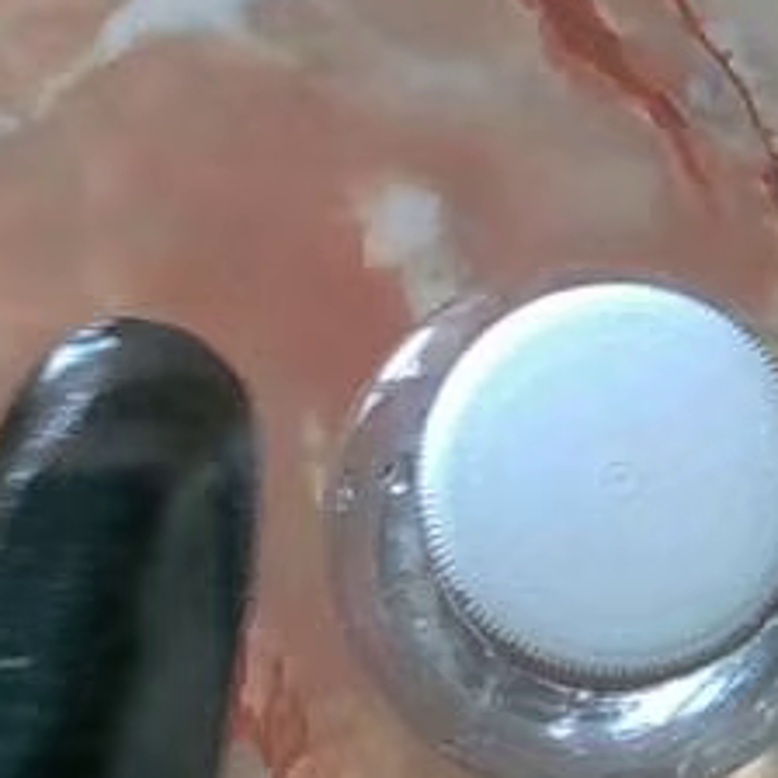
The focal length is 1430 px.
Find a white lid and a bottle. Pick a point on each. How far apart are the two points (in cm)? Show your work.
White lid: pixel (616, 442), depth ≈ 9.5 cm
Bottle: pixel (585, 588), depth ≈ 9.2 cm
Offset in the image plane ≈ 0.9 cm
Depth offset = 9.5 - 9.2 = 0.3 cm
Total distance = √(offset in the image plane² + depth offset²) = √(0.9² + 0.3²) = 0.9 cm
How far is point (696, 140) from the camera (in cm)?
24.8
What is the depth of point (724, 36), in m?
0.253
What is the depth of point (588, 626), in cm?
9.1
